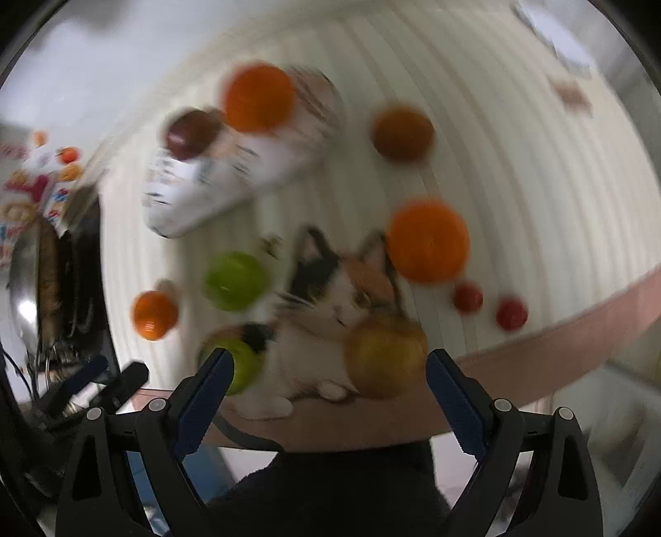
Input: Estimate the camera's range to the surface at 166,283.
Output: The depth is 295mm.
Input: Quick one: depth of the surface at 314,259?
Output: The depth is 237mm.
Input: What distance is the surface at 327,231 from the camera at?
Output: 233mm from the camera.
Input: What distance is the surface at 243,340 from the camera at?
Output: 260mm, roughly.
